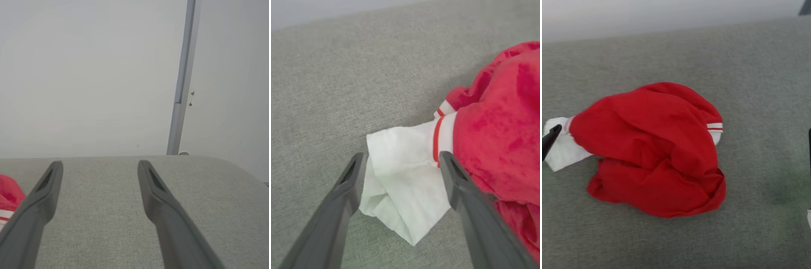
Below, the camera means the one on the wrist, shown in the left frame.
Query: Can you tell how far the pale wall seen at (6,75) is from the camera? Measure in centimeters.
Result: around 46.6 cm
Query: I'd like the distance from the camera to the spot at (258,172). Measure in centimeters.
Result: around 84.7 cm
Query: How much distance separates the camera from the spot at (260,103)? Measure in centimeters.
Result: around 72.5 cm
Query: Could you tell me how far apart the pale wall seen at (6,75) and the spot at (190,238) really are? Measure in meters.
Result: around 0.588 m
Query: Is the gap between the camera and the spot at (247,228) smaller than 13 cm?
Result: no
